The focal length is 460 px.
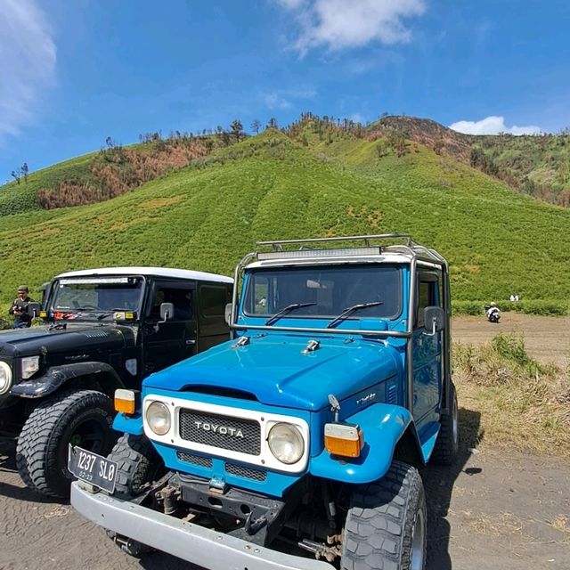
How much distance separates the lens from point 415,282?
3609 millimetres

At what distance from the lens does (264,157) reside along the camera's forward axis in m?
54.3

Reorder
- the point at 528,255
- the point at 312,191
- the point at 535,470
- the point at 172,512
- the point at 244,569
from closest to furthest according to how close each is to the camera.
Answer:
the point at 244,569
the point at 172,512
the point at 535,470
the point at 528,255
the point at 312,191

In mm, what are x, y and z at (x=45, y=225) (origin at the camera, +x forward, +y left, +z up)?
(41594, 21688, 5372)

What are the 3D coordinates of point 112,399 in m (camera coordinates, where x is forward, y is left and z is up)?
(4.86, 1.82, -1.21)

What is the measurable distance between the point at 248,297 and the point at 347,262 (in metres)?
1.05

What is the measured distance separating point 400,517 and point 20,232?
147 ft

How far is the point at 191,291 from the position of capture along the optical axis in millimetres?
6348

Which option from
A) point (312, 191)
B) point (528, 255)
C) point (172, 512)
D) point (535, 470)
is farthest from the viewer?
point (312, 191)

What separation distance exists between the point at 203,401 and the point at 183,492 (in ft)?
2.07

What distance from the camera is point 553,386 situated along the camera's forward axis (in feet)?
20.7

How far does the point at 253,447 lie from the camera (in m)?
2.60

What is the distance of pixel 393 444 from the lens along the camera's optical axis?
2.50 metres

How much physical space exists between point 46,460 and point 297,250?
2836 millimetres

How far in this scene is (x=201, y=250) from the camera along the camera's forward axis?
1254 inches

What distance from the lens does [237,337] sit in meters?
4.15

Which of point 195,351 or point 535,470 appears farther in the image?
point 195,351

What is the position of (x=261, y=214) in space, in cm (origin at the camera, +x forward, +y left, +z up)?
(3797, 195, 586)

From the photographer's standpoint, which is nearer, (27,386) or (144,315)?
(27,386)

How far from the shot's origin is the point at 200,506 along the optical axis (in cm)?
290

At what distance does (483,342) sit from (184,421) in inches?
501

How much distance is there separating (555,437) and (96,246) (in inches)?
1299

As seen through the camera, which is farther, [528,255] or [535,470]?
[528,255]
